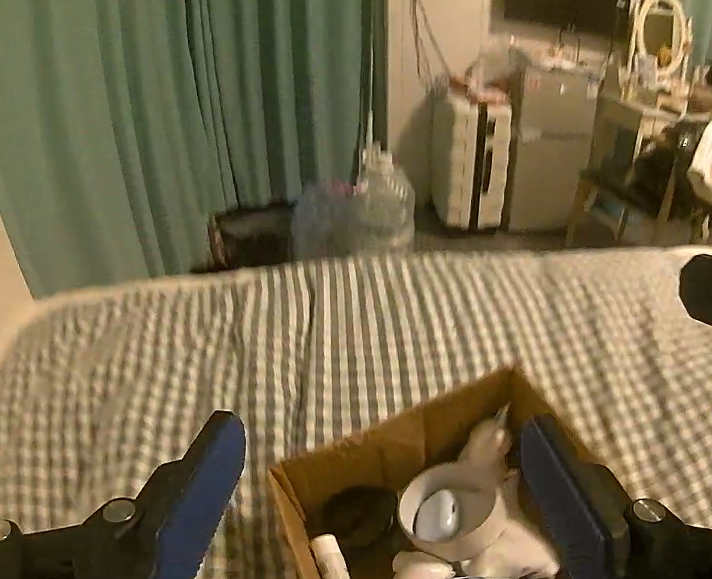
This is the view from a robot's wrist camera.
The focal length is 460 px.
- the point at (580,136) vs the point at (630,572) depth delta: 1.759 m
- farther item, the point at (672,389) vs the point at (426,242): the point at (426,242)
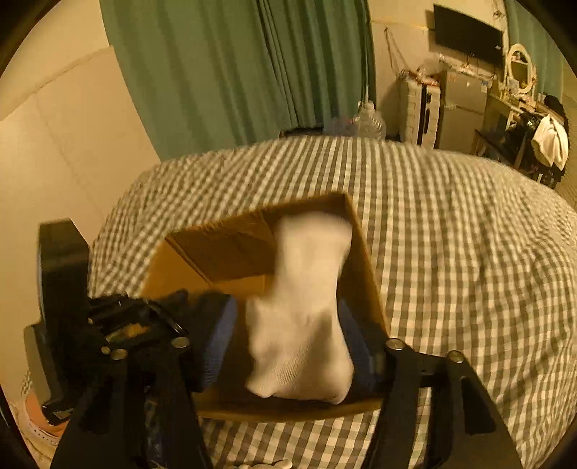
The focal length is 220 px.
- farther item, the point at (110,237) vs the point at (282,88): the point at (282,88)
